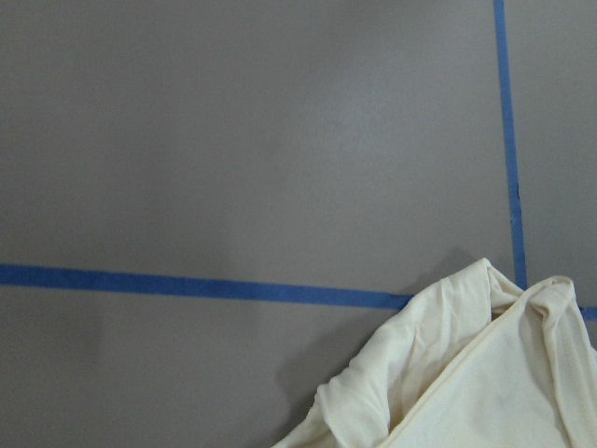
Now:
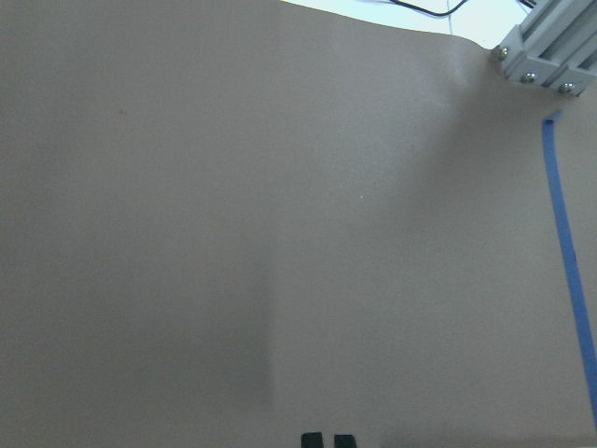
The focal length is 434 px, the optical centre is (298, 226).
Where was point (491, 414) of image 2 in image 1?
[433, 68]
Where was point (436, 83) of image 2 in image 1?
out of view
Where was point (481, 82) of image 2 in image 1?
out of view
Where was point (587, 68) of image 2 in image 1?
out of view
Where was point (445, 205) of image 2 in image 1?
out of view
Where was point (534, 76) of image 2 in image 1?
out of view
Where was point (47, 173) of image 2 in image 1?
out of view
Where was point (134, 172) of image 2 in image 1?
out of view
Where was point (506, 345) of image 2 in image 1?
[449, 26]
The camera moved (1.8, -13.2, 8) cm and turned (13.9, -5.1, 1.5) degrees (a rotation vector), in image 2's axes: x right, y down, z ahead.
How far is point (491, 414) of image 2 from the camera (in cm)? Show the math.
Same point in image 1: (433, 68)
Lens distortion: small
With the camera's turn undone = (433, 68) rotated by (-13.9, 5.1, -1.5) degrees = (465, 173)
Shift in y = 173 - 414 = -241 px
Pixels from centre = 173 - 226 = -53 px
Depth = (focal length * move down - pixels from centre * move ahead) / shift = (434 * (-13.2) - (-53) * 8) / (-241) = (-5728.8 - (-424)) / (-241) = -5304.8 / (-241) = 22.0 cm
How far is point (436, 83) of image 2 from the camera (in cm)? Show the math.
Same point in image 1: out of view, so can't triangulate
Depth ~ 30.3 cm
